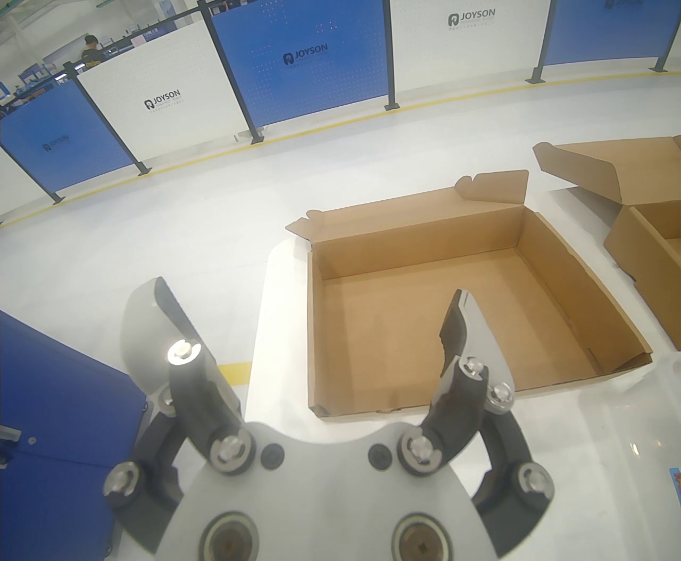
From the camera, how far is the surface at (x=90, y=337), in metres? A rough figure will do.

1.4 meters.

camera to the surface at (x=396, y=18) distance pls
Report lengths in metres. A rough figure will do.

2.1 meters.

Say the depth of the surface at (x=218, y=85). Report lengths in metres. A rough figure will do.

2.5 meters.

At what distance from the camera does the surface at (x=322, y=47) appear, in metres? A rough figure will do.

2.3 meters.

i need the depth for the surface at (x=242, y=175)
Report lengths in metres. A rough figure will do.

2.4 meters.

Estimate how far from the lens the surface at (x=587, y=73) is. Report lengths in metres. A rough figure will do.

2.4 meters.

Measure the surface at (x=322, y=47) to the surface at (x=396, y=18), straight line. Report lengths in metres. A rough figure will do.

0.7 meters.

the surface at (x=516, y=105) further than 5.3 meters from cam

No.

